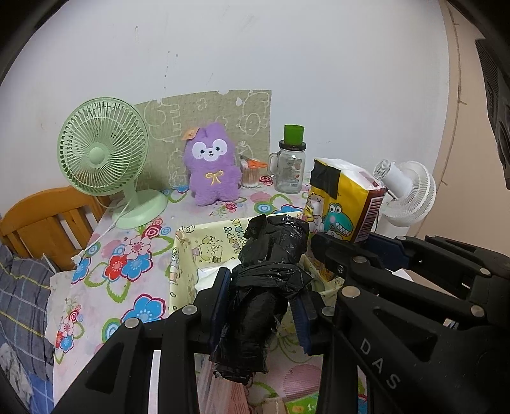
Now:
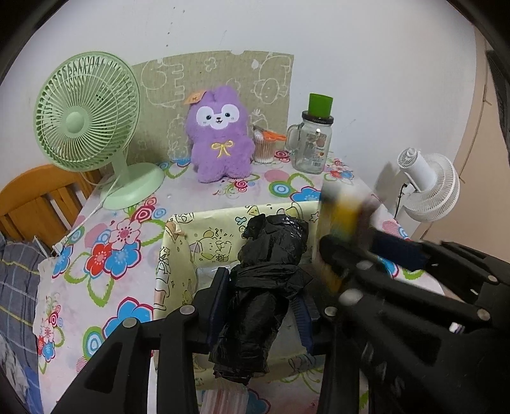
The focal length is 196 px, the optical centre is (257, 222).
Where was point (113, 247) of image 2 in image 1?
[128, 257]
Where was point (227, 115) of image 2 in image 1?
[217, 149]
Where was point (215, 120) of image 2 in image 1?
[208, 153]
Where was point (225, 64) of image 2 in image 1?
[214, 104]
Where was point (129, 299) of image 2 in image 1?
[144, 295]
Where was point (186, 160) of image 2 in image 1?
[185, 188]
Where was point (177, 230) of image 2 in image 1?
[183, 237]
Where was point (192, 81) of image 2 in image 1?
[187, 119]
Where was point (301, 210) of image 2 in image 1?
hidden
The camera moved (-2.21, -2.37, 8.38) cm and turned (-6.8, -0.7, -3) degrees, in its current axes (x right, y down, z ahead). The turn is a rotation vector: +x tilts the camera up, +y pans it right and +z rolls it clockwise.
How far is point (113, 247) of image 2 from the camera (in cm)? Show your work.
Match in image 1: (128, 257)
Lens distortion: too large to triangulate
Estimated depth ≈ 26.9 cm
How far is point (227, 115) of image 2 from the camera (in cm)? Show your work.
Match in image 1: (217, 149)
Lens distortion: too large to triangulate
Estimated depth ≈ 35.9 cm
